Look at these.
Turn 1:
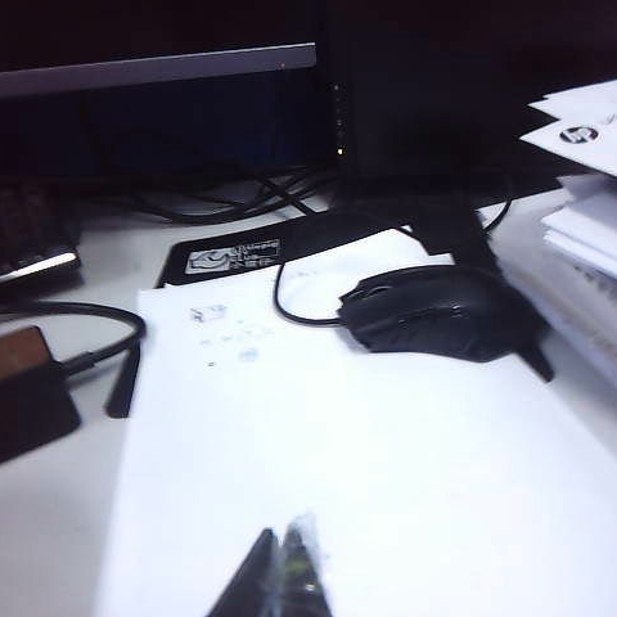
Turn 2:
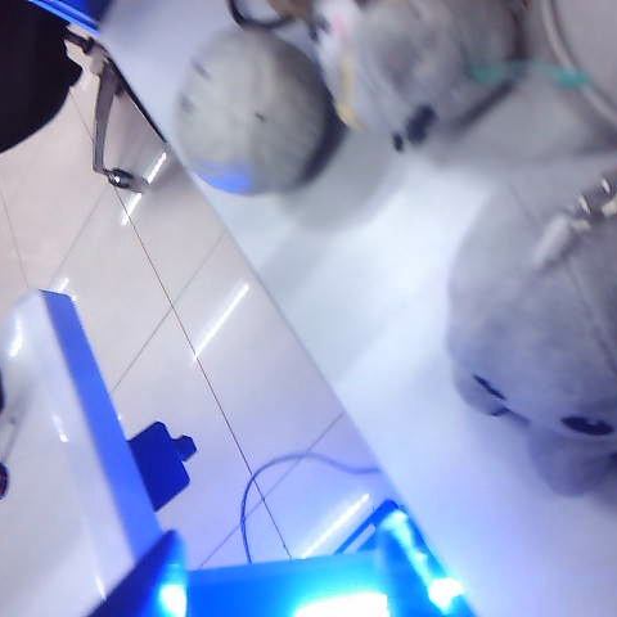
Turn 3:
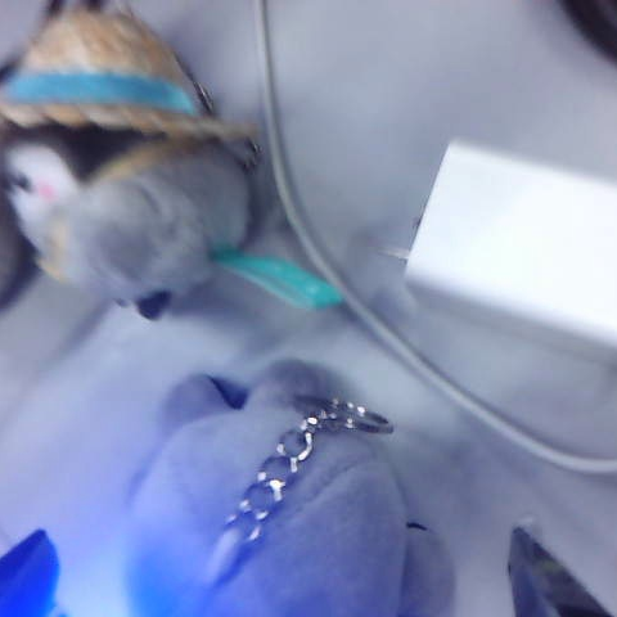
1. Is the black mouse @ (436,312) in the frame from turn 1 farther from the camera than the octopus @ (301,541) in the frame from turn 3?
yes
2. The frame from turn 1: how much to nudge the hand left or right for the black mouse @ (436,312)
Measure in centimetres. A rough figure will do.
6 to the right
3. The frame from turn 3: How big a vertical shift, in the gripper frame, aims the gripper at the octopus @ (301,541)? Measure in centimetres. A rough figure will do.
1 down
